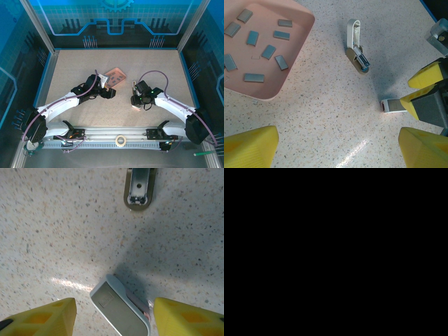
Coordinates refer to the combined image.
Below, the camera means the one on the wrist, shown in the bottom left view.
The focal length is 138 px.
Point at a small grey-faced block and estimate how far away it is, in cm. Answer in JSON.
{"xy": [119, 308], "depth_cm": 12.2}
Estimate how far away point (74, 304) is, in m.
0.090
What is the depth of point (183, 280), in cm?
14.1
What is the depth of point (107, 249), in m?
0.151
